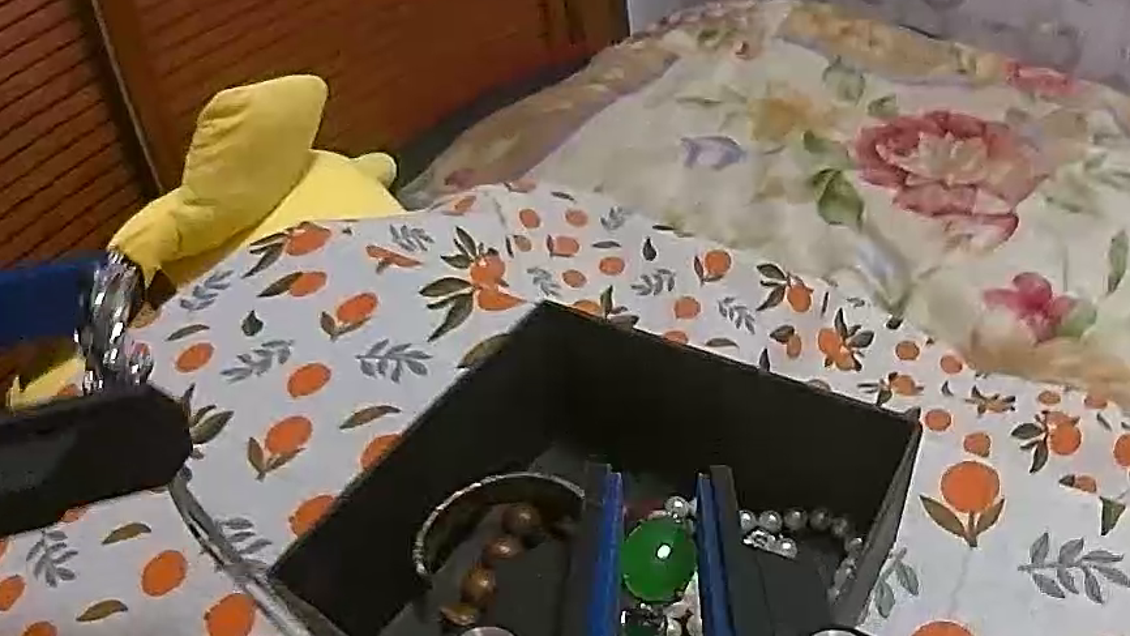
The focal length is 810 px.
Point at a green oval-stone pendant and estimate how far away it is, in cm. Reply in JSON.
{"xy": [659, 559], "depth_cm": 12.1}
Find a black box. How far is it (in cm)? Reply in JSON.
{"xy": [572, 389], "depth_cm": 26.7}
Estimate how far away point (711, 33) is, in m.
1.239
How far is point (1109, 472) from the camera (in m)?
0.531
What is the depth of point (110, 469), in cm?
10.0
